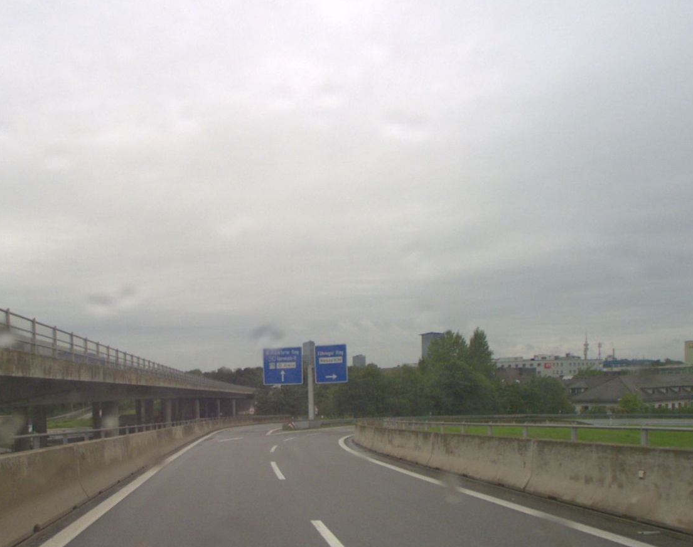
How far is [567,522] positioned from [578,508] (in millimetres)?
1467

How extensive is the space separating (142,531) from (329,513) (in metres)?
3.06

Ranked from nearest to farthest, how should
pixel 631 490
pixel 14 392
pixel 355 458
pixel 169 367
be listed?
pixel 631 490
pixel 355 458
pixel 14 392
pixel 169 367

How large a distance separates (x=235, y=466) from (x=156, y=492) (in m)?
6.47

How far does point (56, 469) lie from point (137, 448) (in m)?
8.57

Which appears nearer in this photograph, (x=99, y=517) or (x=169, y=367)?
(x=99, y=517)

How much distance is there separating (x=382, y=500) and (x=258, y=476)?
16.5 feet

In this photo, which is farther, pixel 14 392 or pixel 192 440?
pixel 192 440

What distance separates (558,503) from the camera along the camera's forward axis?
10.7m

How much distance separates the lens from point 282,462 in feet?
64.4

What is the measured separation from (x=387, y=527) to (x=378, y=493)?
3.78m

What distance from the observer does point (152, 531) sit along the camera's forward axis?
23.5 feet

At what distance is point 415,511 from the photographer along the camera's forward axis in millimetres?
9434

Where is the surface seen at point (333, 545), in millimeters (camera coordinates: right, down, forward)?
(-119, 3065, 6759)

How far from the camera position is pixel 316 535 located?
7.28 metres

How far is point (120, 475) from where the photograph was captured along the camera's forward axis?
1266cm

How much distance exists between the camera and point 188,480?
13.8 meters

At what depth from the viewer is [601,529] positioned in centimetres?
839

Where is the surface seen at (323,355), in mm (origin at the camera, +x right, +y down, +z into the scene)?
(-2863, 9067, 70924)

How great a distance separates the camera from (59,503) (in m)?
7.89

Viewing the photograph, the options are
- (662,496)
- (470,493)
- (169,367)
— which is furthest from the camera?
(169,367)

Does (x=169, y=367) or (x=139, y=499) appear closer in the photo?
(x=139, y=499)

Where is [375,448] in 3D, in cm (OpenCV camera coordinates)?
(116, 705, 2513)
